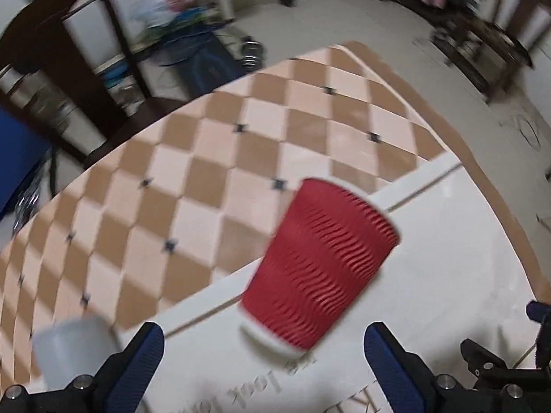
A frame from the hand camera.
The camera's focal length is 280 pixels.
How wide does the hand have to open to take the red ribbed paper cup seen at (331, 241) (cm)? The physical width of the red ribbed paper cup seen at (331, 241) comes out to 7.0cm.
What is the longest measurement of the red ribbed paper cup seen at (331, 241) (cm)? The longest visible dimension of the red ribbed paper cup seen at (331, 241) is 11.6cm.
